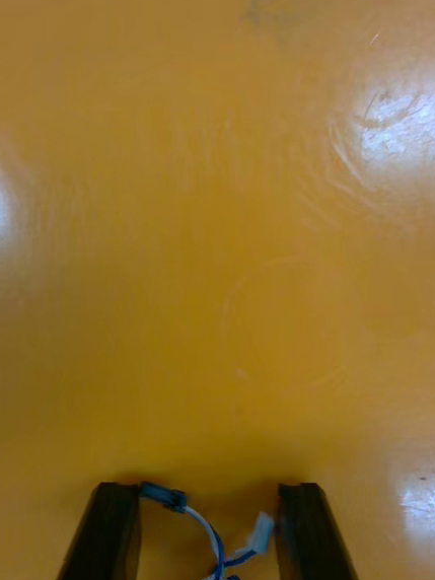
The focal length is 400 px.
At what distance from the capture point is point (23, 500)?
10.1 centimetres

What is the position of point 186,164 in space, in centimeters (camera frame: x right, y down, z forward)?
(-0.7, -2.7, 8.8)

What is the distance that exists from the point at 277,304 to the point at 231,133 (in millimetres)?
39

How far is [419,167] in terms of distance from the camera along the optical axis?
89 mm

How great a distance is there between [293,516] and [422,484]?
39mm

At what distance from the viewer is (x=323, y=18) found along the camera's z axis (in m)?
0.084

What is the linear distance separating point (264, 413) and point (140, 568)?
2.19 inches

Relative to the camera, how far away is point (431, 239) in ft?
0.300

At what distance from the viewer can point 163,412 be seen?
97mm

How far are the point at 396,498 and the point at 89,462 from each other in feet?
0.261

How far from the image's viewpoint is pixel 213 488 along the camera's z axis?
0.101 meters

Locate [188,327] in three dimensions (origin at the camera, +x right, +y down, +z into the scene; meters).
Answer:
(-0.007, 0.009, 0.094)

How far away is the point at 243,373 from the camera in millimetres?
96

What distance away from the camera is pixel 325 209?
0.295 feet

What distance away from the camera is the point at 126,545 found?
0.080 meters

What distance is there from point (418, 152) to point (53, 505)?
0.123m

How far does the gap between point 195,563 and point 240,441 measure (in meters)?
0.037

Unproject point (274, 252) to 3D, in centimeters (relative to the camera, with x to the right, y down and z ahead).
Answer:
(1.3, -0.8, 9.1)
